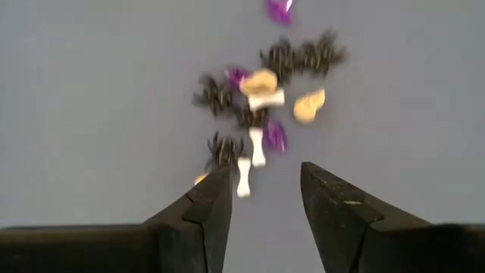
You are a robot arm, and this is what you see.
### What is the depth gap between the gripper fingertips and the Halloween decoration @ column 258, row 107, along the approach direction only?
70 mm.

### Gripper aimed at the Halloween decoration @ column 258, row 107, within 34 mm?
Yes.

